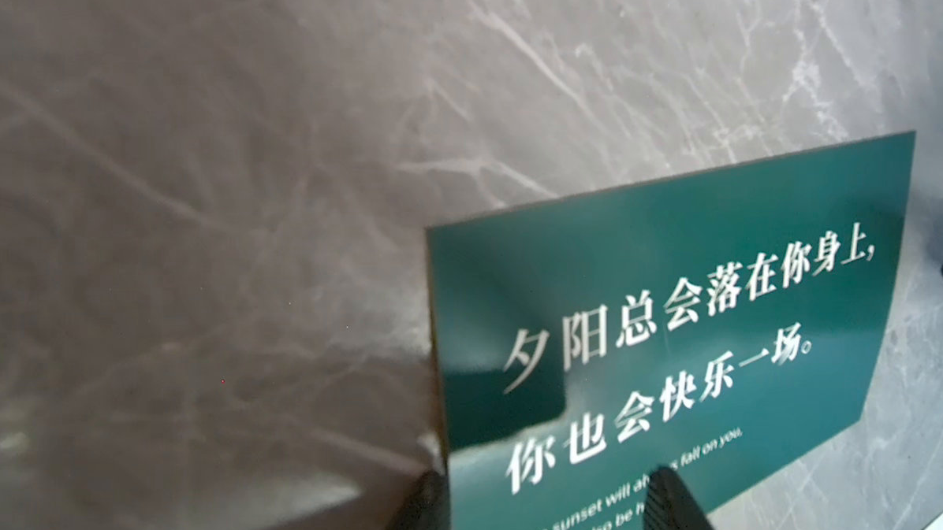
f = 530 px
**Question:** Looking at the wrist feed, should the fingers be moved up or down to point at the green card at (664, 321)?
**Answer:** It's up.

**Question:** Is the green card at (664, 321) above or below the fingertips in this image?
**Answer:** The green card at (664, 321) appears above the fingertips in the image.

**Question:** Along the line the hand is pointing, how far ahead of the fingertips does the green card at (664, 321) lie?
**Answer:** Estimated 3 centimetres.

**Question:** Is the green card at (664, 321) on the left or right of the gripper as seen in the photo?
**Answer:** Hmm, right.

